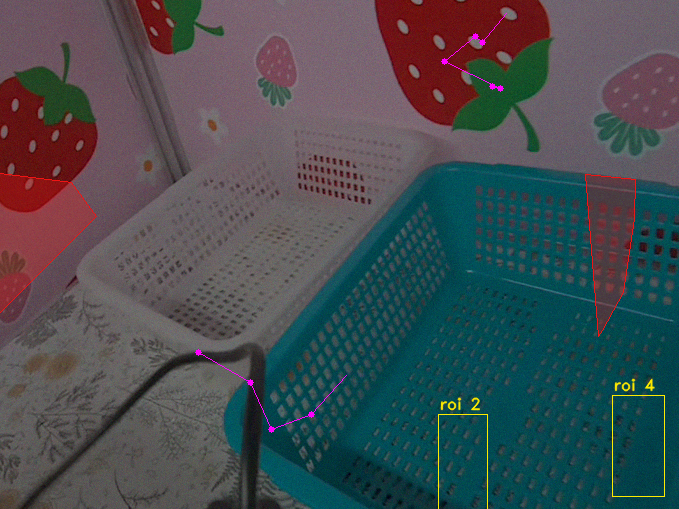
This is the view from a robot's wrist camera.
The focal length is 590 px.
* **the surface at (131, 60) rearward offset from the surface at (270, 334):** 35 cm
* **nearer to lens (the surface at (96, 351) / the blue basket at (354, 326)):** the blue basket at (354, 326)
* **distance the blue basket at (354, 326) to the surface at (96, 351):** 33 cm
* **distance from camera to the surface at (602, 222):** 55 cm
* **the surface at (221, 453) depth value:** 52 cm
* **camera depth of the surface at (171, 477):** 51 cm
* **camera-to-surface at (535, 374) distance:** 53 cm
